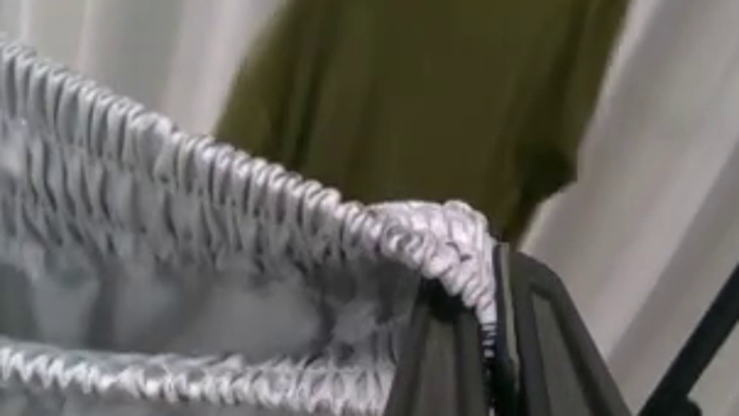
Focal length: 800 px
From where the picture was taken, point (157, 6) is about one hundred forty centimetres away.
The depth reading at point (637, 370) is one hundred sixteen centimetres.
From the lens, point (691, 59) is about one hundred three centimetres away.
